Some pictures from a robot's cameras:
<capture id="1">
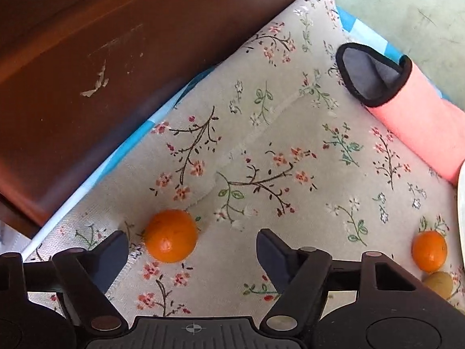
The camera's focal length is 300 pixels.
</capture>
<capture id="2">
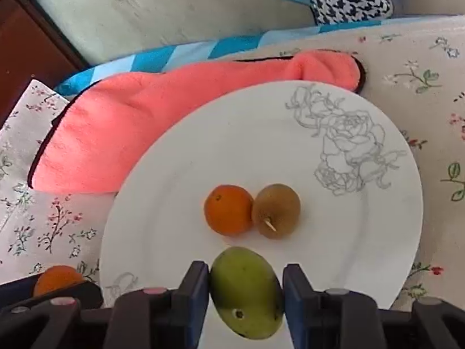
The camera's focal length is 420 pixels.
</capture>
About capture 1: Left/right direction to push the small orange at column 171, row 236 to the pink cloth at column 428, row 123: right.
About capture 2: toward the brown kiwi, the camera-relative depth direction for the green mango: farther
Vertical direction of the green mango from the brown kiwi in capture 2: down
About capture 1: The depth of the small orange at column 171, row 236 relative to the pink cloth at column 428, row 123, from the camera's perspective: closer.
